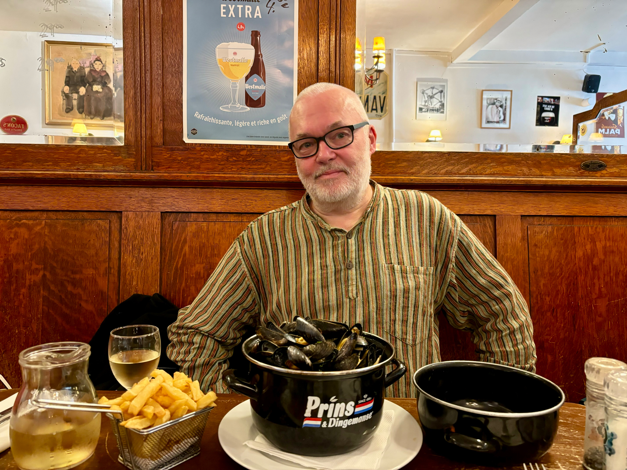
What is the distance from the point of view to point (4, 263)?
1851 millimetres

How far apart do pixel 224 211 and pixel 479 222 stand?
113cm

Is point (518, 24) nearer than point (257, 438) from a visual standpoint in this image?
No

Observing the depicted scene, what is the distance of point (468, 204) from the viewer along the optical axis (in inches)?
76.0

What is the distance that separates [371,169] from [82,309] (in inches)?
54.0

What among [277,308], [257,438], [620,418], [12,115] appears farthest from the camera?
[12,115]

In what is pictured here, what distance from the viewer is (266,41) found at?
1.93 meters

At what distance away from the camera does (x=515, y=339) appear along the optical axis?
1414 mm

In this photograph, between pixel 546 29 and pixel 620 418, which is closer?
pixel 620 418

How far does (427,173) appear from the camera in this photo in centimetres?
196

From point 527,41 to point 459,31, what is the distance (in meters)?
0.34

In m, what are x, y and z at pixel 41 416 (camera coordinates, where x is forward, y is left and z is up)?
(0.62, 0.39, -0.26)

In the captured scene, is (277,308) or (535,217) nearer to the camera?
(277,308)

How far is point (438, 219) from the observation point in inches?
59.9

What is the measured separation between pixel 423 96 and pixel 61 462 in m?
1.95

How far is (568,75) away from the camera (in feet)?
6.73

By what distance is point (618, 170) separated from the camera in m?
1.98

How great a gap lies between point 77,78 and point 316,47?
3.51 ft

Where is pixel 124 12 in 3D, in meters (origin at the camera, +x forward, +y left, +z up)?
(1.88, 0.82, 0.96)

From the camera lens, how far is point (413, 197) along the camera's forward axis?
1575 mm

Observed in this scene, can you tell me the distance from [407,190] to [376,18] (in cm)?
92

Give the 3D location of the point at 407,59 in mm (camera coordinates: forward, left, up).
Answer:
(2016, -434, 817)

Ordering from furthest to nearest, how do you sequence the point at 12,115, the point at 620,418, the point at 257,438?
the point at 12,115 > the point at 257,438 > the point at 620,418
